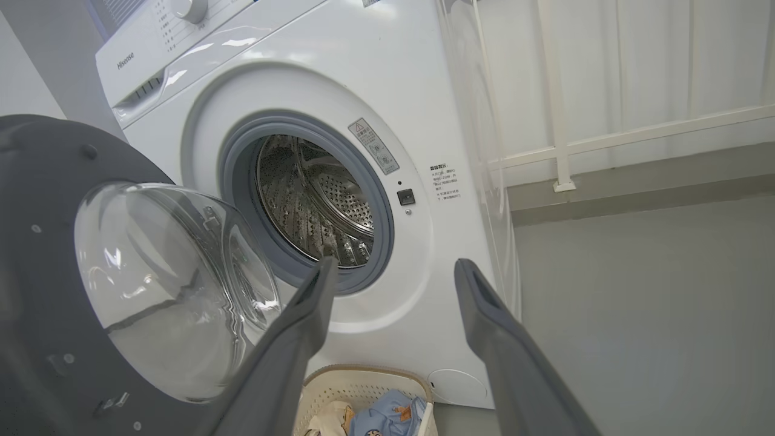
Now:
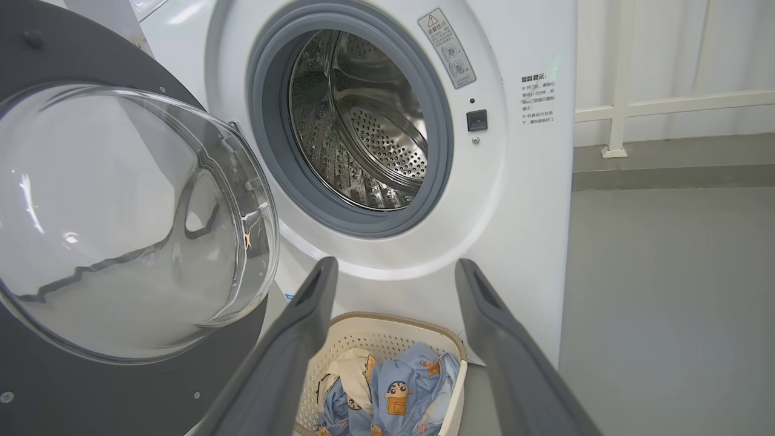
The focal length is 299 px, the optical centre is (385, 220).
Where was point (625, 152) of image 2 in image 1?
[573, 185]
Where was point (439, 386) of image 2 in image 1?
[411, 429]
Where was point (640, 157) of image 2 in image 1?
[588, 188]
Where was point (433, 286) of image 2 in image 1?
[400, 333]
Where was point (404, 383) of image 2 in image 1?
[378, 430]
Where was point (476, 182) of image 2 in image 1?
[416, 243]
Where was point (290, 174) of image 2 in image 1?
[263, 244]
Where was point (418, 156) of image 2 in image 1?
hidden
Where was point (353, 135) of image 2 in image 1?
[323, 197]
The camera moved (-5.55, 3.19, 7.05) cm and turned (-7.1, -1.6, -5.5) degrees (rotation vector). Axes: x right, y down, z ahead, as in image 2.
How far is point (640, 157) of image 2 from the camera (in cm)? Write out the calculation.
Match in image 1: (588, 188)
Lens distortion: too large to triangulate
Depth ≈ 89.6 cm
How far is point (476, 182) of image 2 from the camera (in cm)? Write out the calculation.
Match in image 1: (416, 243)
Lens distortion: small
With the camera's turn undone = (416, 243) rotated by (7.1, 1.6, 5.5) degrees = (424, 209)
Shift in x = 424 - 476 = -52 px
Pixels from centre = 424 - 385 = 39 px
Depth = (focal length × move right - pixels from centre × move ahead) / shift = (299 × (-5.55) - 39 × 7.05) / (-52) = (-1659.45 - 274.95) / (-52) = -1934.4 / (-52) = 37.2 cm
